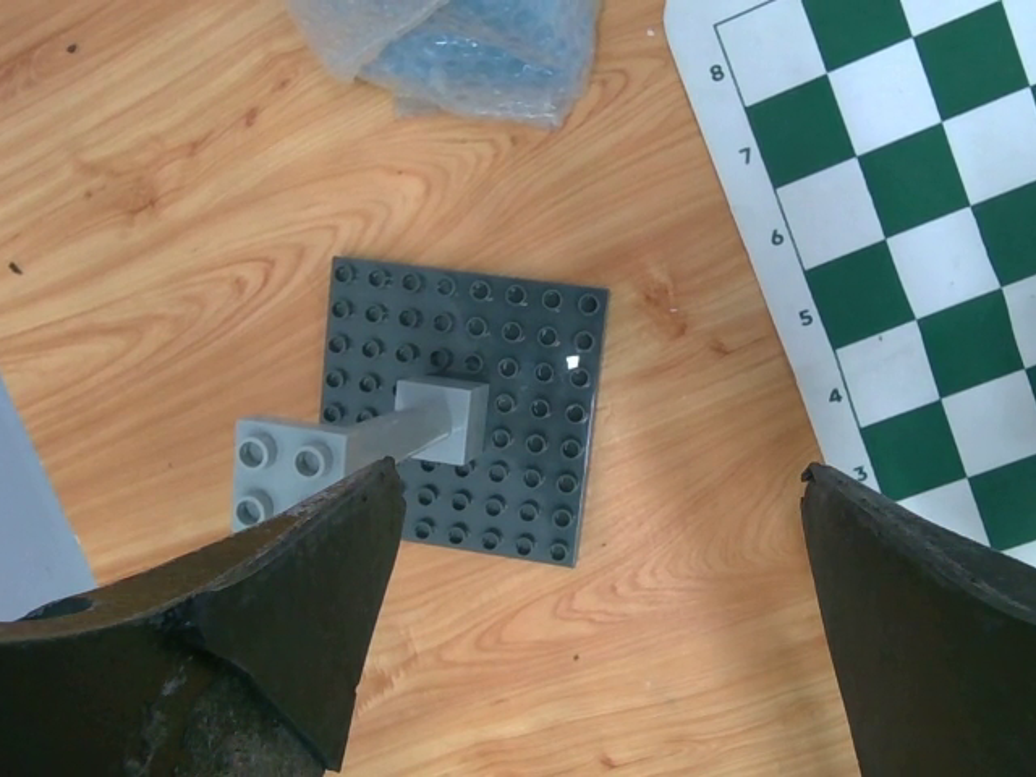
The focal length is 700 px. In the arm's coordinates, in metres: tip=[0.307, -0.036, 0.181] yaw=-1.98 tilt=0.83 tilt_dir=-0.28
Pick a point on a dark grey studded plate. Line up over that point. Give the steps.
Dark grey studded plate: pixel (502, 331)
Going straight down, the gripper lands at: (651, 407)
Error right in the image ≈ -0.065 m
Error up in the image ≈ 0.033 m
Image right, in the arm's axes = (cos(yaw), sin(yaw)) = (cos(-1.98), sin(-1.98)) = (-0.398, -0.917)
Image up, in the arm's axes = (-sin(yaw), cos(yaw)) = (0.917, -0.398)
Move = error right · image right + error up · image up = -0.065 · (-0.398, -0.917) + 0.033 · (0.917, -0.398) = (0.056, 0.046) m
Target = tip + move = (0.307, -0.036) + (0.056, 0.046) = (0.363, 0.010) m
Distance to move = √(0.056² + 0.046²) = 0.072 m
Lined up to begin with (within 0.02 m)? 0.072 ≥ 0.02, so no
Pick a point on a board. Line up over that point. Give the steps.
Board: pixel (997, 162)
Going straight down, the gripper lands at: (651, 407)
Error right in the image ≈ 0.143 m
Error up in the image ≈ 0.107 m
Image right, in the arm's axes = (cos(yaw), sin(yaw)) = (cos(-1.98), sin(-1.98)) = (-0.398, -0.917)
Image up, in the arm's axes = (-sin(yaw), cos(yaw)) = (0.917, -0.398)
Move = error right · image right + error up · image up = 0.143 · (-0.398, -0.917) + 0.107 · (0.917, -0.398) = (0.041, -0.174) m
Target = tip + move = (0.307, -0.036) + (0.041, -0.174) = (0.348, -0.210) m
Distance to move = √(0.041² + (-0.174)²) = 0.179 m
Lined up to begin with (within 0.02 m)? 0.179 ≥ 0.02, so no
